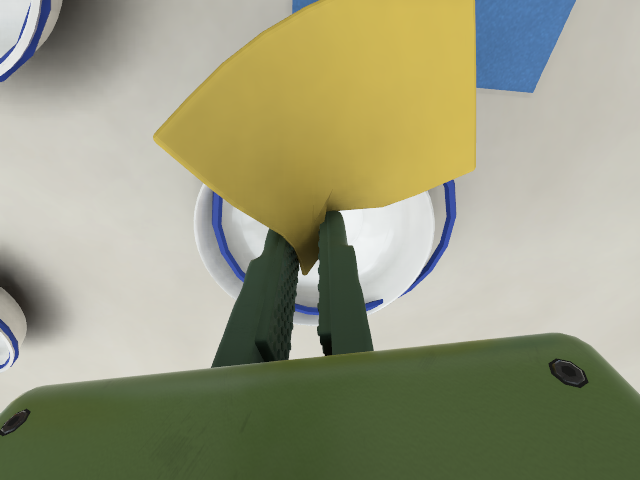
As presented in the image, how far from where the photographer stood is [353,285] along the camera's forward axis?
3.09 inches

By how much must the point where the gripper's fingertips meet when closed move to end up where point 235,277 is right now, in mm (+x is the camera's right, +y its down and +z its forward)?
(-80, 51, 116)

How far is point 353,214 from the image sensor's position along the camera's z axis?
0.264 m

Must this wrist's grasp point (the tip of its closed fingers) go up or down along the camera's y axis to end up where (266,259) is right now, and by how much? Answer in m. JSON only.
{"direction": "down", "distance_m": 0.020}

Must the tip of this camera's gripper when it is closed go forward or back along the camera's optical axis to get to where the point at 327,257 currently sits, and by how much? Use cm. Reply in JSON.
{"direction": "back", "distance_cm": 5.2}

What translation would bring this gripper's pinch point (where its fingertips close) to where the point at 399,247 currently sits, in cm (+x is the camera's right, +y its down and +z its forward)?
(8.5, 2.0, 11.3)

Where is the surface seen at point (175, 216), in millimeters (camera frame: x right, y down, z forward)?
(-153, -25, 273)

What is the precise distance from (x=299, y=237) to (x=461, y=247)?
0.253m

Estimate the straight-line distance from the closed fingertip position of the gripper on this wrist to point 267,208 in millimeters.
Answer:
50

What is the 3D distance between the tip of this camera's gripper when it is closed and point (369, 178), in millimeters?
44

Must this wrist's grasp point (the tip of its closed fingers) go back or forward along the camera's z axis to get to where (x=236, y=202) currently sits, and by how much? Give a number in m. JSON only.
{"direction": "back", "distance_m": 0.052}

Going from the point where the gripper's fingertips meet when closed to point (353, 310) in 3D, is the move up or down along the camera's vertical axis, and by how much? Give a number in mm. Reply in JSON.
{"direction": "down", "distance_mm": 32}

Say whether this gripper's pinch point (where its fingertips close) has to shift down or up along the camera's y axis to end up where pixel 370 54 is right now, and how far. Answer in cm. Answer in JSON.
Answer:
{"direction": "up", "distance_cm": 5.3}

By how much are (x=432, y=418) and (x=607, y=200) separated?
1.196 feet

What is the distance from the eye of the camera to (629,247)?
29.5cm

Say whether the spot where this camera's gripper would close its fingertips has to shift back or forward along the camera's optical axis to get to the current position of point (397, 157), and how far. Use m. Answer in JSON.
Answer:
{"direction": "back", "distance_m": 0.034}

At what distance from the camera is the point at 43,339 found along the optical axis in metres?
0.386

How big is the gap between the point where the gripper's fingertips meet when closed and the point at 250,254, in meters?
0.150

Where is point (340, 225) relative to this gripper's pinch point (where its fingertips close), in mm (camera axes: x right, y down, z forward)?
(14, 6, -34)

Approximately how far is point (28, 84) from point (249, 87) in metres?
0.257
